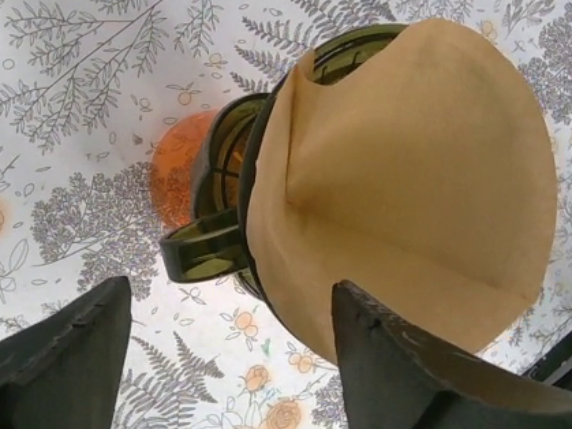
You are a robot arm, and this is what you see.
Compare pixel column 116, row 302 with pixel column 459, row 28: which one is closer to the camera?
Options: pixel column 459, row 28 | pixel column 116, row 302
pixel column 116, row 302

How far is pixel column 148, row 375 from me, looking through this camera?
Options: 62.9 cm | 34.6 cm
34.6 cm

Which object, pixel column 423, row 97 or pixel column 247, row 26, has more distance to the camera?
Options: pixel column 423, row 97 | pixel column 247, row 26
pixel column 247, row 26

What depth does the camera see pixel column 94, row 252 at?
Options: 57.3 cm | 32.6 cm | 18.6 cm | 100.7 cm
32.6 cm

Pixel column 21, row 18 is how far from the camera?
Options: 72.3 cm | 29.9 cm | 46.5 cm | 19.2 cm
29.9 cm

